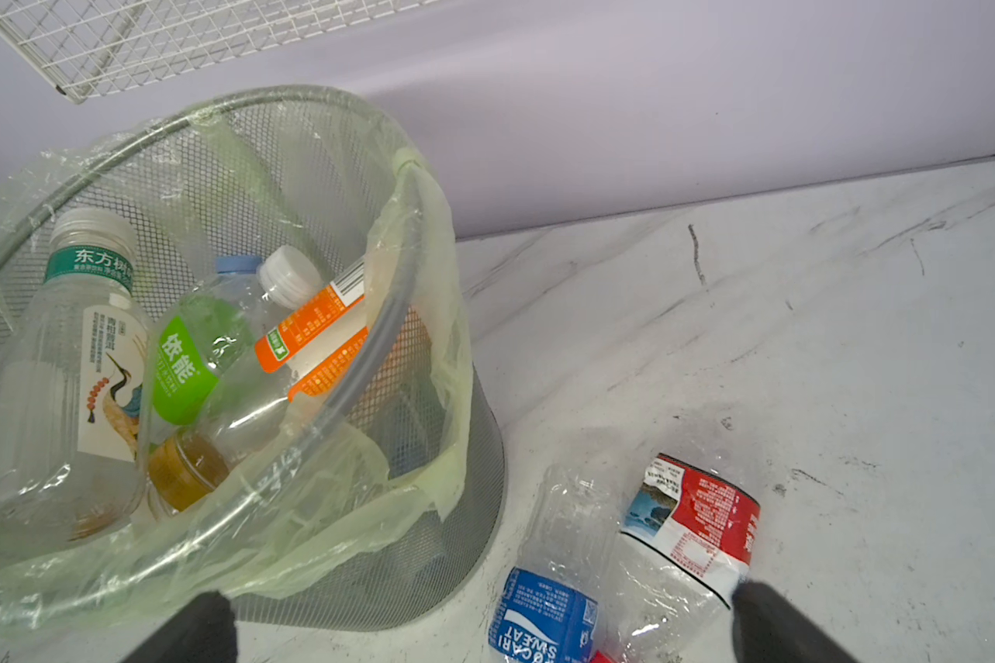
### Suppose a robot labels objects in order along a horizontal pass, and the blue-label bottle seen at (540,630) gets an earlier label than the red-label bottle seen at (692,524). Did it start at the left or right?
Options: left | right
left

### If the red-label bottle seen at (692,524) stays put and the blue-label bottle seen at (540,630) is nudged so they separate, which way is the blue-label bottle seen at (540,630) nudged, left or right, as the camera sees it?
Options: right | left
left

